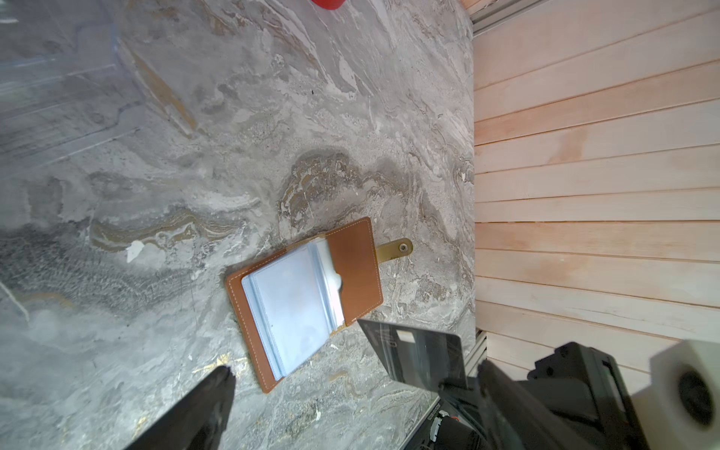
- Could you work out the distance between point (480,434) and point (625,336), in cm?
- 59.3 cm
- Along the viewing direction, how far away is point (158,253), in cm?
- 16.6 cm
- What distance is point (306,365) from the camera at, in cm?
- 25.5 cm
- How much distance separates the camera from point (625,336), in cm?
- 51.4 cm
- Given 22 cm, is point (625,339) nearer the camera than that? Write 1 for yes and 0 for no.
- 0
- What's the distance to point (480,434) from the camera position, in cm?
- 16.6 cm
